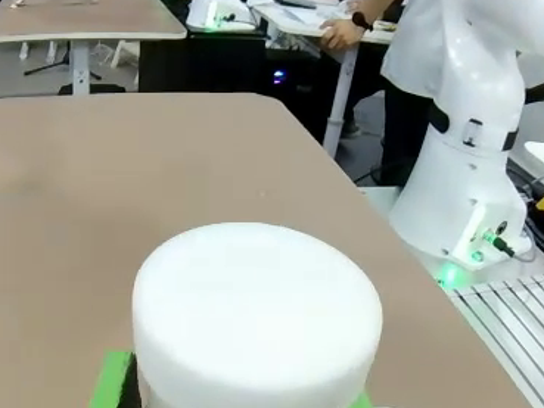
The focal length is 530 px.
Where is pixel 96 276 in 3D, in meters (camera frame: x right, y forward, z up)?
(-0.123, 0.359, -0.050)

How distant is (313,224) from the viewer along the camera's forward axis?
45.8 centimetres

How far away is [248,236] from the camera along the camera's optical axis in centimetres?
13.4

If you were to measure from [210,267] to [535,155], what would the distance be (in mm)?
996

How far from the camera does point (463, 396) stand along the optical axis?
310 millimetres

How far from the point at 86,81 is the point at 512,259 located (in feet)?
4.03

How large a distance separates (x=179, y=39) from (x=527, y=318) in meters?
1.19

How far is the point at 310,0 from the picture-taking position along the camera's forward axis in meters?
2.00

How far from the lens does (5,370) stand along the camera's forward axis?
0.27 m

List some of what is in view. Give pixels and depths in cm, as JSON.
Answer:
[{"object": "cap", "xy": [257, 318], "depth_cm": 10.8}]

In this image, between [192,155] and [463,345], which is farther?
[192,155]

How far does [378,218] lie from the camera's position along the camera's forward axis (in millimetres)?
483

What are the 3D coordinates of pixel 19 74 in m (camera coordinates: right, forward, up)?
(-1.630, 3.157, 0.869)

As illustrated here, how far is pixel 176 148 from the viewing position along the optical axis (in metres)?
0.55

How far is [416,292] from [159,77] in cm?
155.0

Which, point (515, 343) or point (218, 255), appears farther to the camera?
point (515, 343)

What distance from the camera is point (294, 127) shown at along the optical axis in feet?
2.08

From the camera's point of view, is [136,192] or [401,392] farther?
[136,192]
